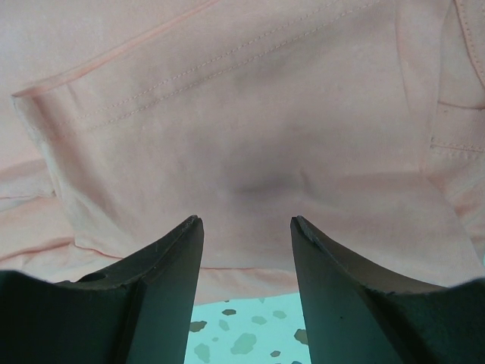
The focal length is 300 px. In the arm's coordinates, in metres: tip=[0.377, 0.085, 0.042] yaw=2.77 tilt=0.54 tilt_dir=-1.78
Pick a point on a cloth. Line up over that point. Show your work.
Cloth: at (248, 115)
Where the gripper would land: (251, 198)
Gap right in the picture ≈ -0.002 m
Gap up in the picture ≈ 0.050 m
Picture right, in the arm's axes = (cos(yaw), sin(yaw)) = (cos(2.77), sin(2.77)) = (-0.932, 0.363)
Picture up, in the arm's axes = (-sin(yaw), cos(yaw)) = (-0.363, -0.932)
Move = gap right × picture right + gap up × picture up = -0.002 × (-0.932, 0.363) + 0.050 × (-0.363, -0.932) = (-0.016, -0.047) m
Goal = tip + move = (0.377, 0.085) + (-0.016, -0.047) = (0.361, 0.038) m
Length of the move = √((-0.016)² + (-0.047)²) = 0.050 m
Lined up to begin with (within 0.02 m)? 0.050 ≥ 0.02, so no
